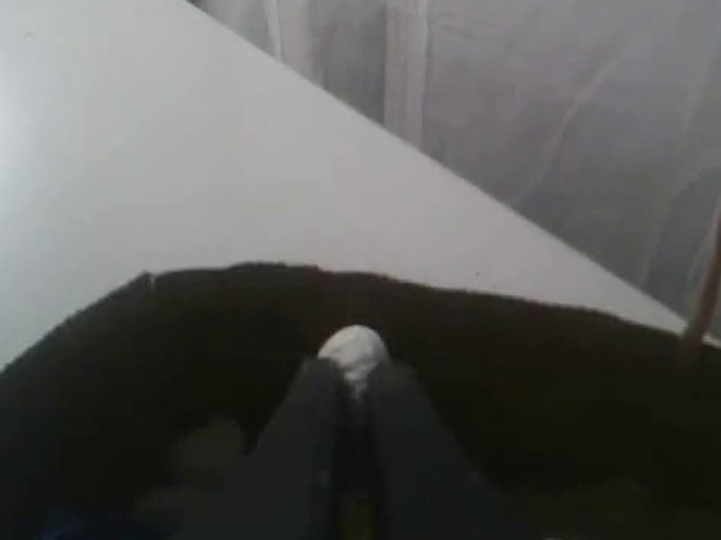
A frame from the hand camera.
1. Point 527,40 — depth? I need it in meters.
approx. 0.632 meters
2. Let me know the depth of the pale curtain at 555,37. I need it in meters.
approx. 0.609 meters
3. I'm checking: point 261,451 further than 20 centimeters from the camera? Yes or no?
no
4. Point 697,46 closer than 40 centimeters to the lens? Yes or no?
no
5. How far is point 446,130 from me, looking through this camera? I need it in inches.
approx. 30.5 inches
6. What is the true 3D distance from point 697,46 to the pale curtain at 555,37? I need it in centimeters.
approx. 12.1 centimeters
